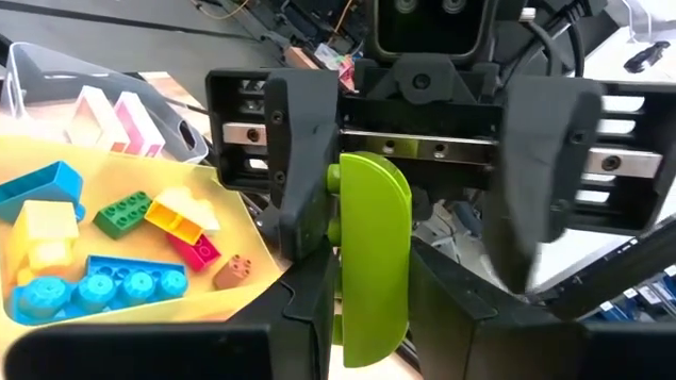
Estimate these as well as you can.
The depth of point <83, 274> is 32.8 centimeters.
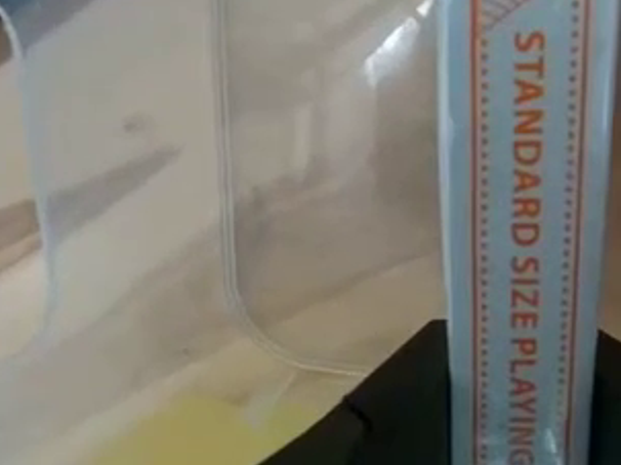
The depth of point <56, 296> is 19.8 centimeters.
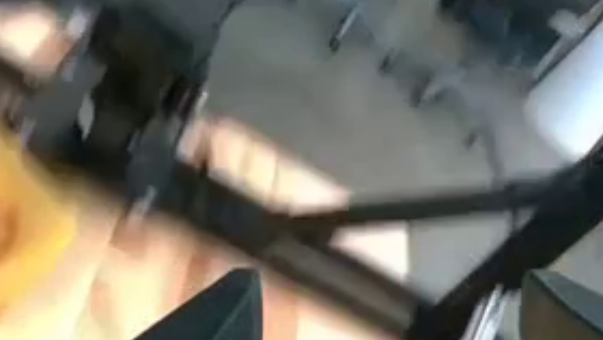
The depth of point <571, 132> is 403.7 centimeters.
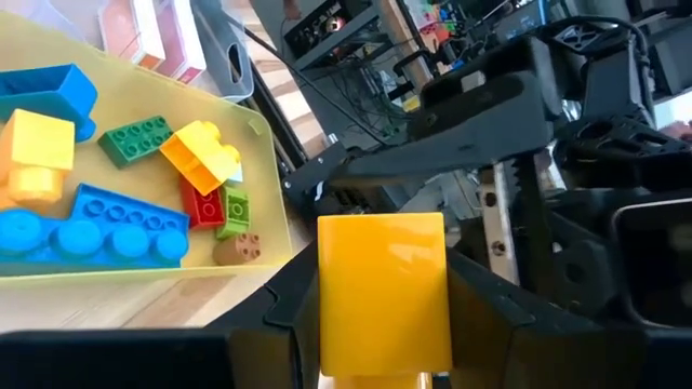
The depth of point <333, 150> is 61.5 centimeters.
